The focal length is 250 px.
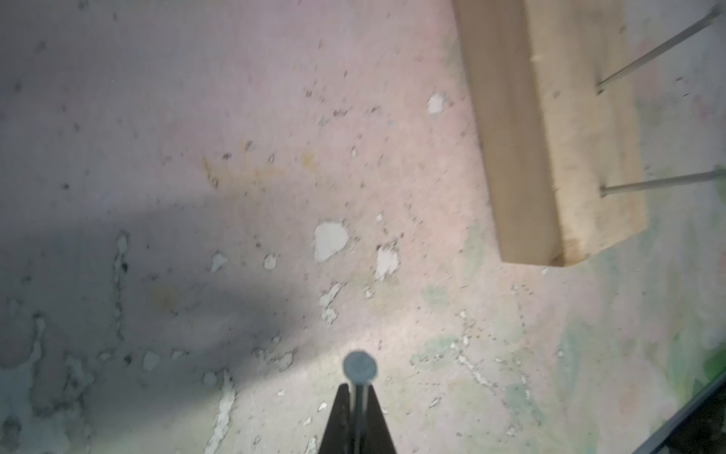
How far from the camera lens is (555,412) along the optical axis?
0.634 feet

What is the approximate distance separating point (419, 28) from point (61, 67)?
16.6 cm

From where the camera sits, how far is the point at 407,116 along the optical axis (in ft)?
0.478

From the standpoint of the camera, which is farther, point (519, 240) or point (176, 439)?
point (519, 240)

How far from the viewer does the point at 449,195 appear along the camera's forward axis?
0.157m

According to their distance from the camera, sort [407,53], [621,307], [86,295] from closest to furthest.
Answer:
[86,295] → [407,53] → [621,307]

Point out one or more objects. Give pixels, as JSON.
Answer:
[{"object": "nail", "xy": [359, 364]}]

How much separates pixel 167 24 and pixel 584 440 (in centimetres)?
36.9

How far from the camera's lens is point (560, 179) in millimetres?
135

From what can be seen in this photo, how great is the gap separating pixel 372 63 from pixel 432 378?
0.573 ft

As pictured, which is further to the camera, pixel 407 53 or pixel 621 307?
pixel 621 307

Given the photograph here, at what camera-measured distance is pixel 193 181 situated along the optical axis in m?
0.113

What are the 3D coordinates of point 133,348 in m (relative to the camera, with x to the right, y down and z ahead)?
(-0.094, 0.041, 0.108)

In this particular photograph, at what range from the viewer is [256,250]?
122mm

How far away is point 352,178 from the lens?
0.136m

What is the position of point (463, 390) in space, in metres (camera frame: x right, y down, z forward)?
(0.071, 0.089, 0.165)

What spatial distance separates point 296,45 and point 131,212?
10.4 cm

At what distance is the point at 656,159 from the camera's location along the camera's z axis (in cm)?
22.5
